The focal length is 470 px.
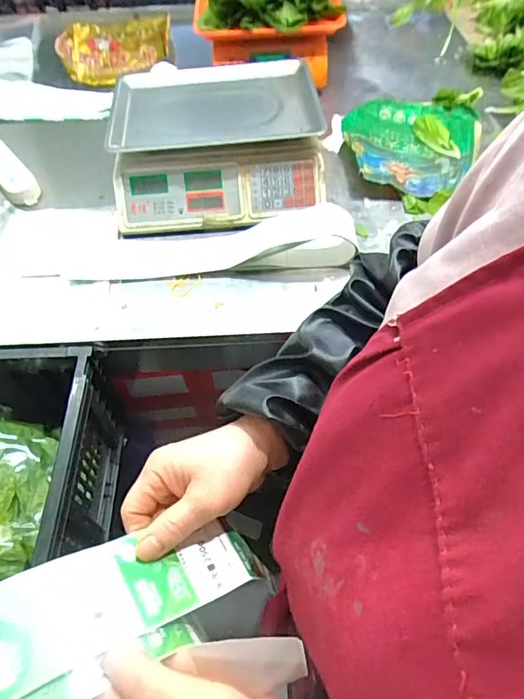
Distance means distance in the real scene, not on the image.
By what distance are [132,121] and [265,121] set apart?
204mm

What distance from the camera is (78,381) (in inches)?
22.43

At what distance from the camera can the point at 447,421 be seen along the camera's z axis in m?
0.216

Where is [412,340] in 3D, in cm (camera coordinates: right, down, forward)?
(7.8, -0.5, 24.2)

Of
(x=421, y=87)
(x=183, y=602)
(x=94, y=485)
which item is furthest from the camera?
(x=421, y=87)

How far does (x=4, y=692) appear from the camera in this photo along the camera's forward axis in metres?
0.227

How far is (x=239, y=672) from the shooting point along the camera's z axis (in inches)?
10.24

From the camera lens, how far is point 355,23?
117.6cm

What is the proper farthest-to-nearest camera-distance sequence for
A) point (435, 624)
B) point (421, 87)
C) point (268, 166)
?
point (421, 87) > point (268, 166) > point (435, 624)

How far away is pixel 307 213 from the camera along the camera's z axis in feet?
2.257

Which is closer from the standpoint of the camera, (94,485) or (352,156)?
(94,485)

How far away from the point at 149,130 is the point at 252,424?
55.3 centimetres

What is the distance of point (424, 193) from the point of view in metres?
0.763

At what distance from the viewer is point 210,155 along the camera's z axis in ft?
2.335

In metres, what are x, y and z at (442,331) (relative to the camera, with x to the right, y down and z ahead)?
(0.088, -0.009, 0.228)

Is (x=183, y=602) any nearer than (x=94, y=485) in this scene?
Yes

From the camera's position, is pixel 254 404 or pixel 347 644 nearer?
pixel 347 644

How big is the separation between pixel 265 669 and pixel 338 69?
3.537ft

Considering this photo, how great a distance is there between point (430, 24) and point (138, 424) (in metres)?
1.142

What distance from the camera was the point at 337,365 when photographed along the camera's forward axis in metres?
0.349

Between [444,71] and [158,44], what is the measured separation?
0.644 meters

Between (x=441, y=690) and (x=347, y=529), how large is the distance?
0.080m

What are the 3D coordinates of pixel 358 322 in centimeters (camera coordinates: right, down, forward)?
(7.6, -2.1, 36.9)
